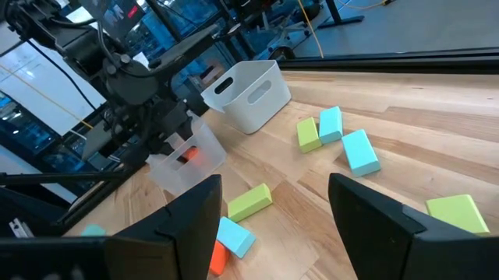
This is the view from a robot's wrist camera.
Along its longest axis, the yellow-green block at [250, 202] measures 6 cm.
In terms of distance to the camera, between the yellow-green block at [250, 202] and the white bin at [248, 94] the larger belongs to the white bin.
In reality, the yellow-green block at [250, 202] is 3 cm wide.
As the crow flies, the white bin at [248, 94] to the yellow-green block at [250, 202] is 21 cm.
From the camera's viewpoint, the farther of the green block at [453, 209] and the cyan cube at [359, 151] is the cyan cube.
